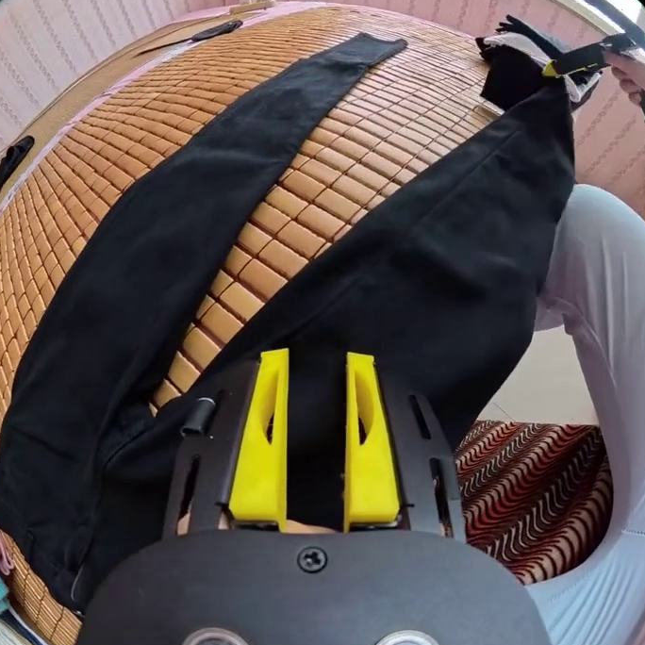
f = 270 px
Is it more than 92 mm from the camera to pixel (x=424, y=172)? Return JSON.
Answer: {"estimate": true}
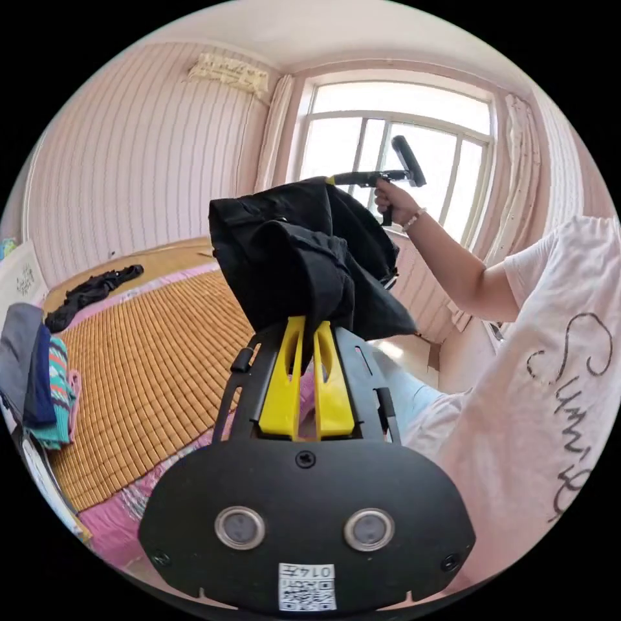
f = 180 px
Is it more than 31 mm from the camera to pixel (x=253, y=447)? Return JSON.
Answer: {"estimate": true}
